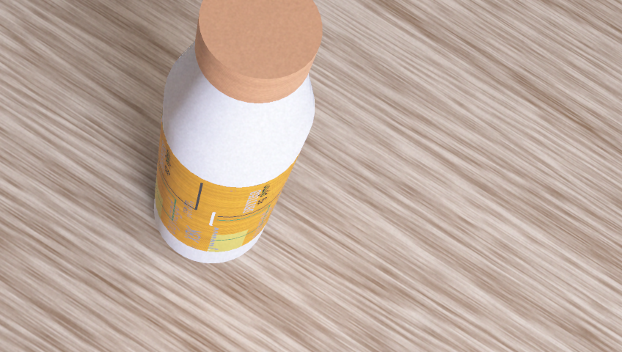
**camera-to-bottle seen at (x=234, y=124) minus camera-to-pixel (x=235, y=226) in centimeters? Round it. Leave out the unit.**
-6

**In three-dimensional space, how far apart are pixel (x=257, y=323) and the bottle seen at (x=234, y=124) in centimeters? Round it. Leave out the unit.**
12

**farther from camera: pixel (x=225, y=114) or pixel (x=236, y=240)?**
pixel (x=236, y=240)

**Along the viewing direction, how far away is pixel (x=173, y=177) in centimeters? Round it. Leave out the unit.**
26

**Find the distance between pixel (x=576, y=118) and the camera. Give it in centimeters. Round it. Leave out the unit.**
38

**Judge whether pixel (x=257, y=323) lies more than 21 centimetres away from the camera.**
yes

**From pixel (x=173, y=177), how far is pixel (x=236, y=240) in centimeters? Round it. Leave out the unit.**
5

